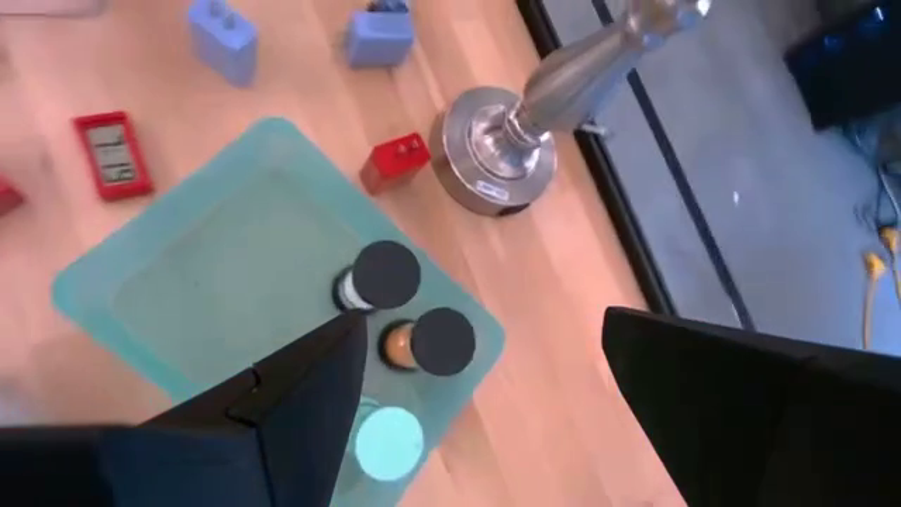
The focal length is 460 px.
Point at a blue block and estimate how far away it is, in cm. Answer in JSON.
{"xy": [380, 30], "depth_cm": 40.8}
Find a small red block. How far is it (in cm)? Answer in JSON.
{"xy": [399, 157], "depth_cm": 38.0}
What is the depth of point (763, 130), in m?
2.134
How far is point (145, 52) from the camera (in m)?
0.372
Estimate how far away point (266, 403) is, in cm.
6.3
